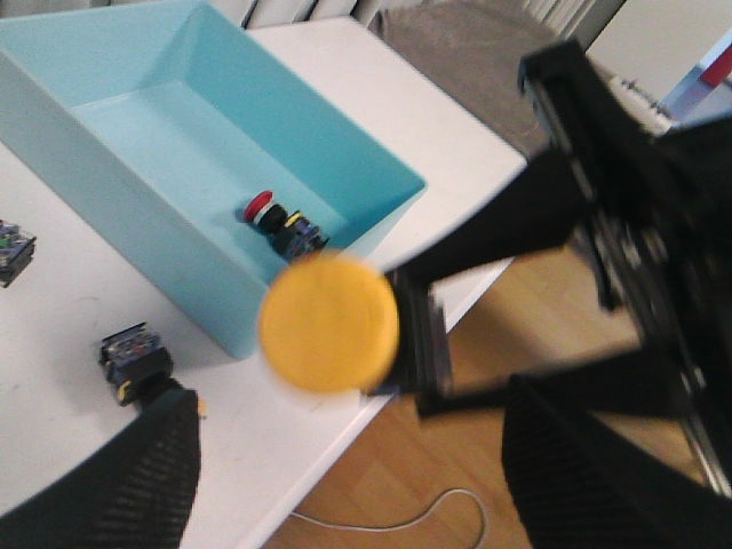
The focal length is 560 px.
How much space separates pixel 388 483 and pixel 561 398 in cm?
132.7

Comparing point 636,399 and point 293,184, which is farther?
point 293,184

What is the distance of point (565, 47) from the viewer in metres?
0.185

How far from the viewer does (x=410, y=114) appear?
2.691 feet

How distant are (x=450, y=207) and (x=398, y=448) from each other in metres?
0.868

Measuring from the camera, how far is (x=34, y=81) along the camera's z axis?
0.399 meters

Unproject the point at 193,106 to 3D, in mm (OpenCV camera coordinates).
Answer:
(-188, -155, 612)

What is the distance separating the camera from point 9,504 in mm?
316

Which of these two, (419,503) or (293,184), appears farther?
(419,503)

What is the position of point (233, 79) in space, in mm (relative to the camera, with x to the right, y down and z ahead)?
(-142, -182, 603)

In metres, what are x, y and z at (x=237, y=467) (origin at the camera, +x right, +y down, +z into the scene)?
(-0.088, 0.149, 0.386)

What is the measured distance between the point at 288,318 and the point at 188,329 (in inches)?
12.73

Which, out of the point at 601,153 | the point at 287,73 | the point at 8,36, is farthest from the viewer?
the point at 287,73

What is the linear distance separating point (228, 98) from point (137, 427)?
22.59 inches

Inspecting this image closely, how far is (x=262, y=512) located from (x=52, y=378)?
0.539 feet

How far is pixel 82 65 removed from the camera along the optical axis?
1.669 feet

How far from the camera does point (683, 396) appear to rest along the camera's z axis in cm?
14.3

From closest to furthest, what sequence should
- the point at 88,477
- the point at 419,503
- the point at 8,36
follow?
the point at 88,477, the point at 8,36, the point at 419,503

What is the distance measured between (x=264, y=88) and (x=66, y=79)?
0.598 ft

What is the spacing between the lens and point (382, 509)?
126.9cm

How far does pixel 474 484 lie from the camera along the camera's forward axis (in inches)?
55.91

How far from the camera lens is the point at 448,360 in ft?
0.594
